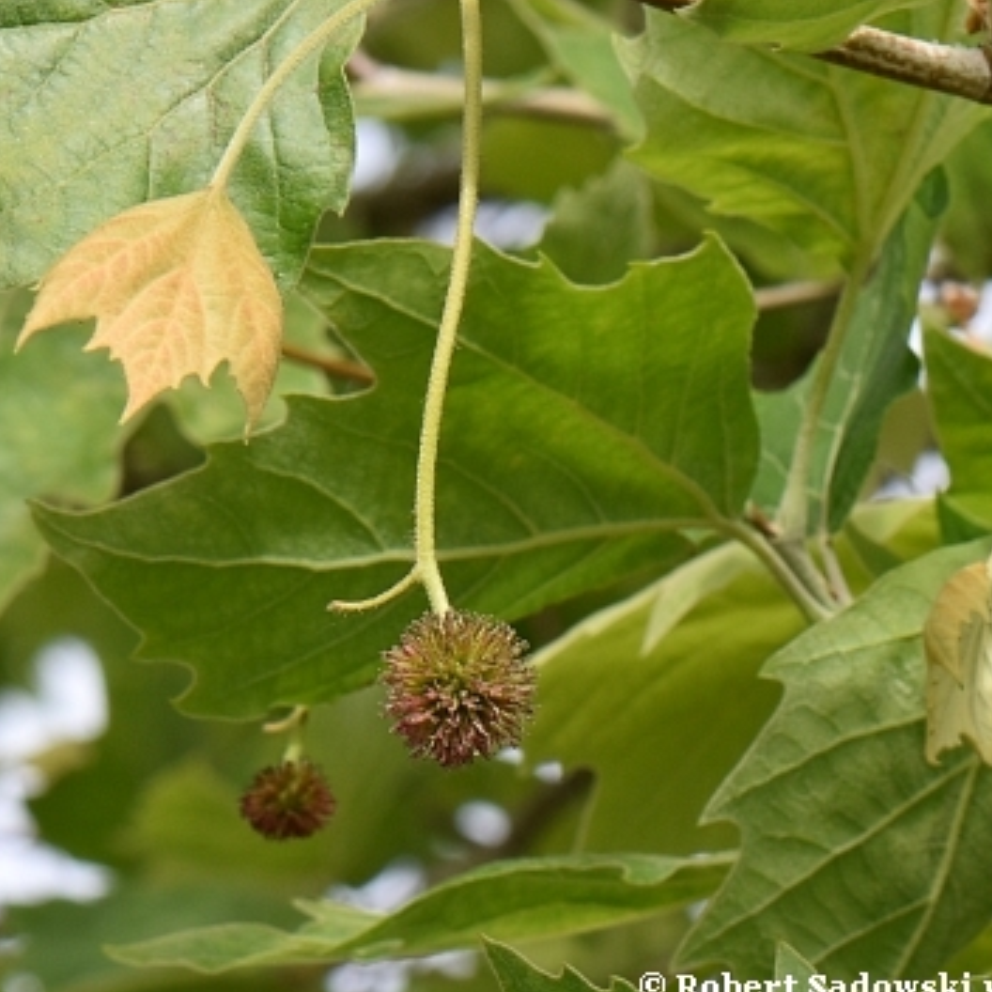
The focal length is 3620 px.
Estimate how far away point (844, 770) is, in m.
0.474
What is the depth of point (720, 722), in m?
0.573
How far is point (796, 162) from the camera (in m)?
0.511
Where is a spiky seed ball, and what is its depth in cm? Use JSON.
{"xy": [457, 686], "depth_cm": 40.9}
